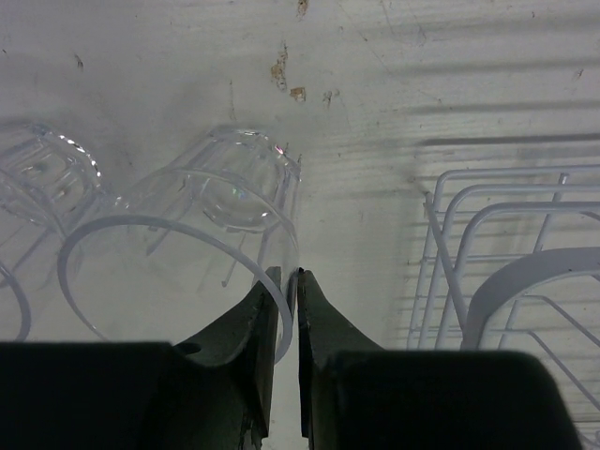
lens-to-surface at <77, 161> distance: 0.192 m
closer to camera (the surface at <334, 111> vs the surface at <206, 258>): the surface at <334, 111>
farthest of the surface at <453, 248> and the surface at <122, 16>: the surface at <453, 248>
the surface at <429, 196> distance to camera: 0.206 m
